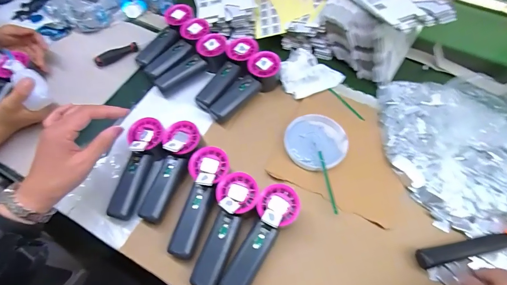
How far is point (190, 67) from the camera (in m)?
0.540
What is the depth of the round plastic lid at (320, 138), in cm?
48.3
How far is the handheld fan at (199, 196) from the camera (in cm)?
40.6
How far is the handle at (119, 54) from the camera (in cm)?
60.1
